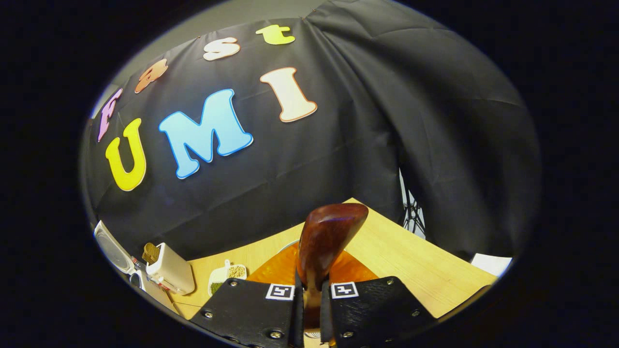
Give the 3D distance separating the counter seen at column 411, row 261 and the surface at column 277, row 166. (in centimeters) 55.5 centimeters
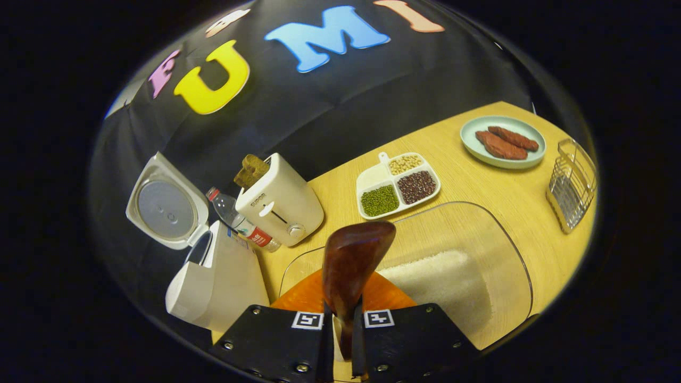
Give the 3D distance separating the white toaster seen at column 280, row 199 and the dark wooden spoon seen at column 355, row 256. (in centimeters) 22.7 centimeters
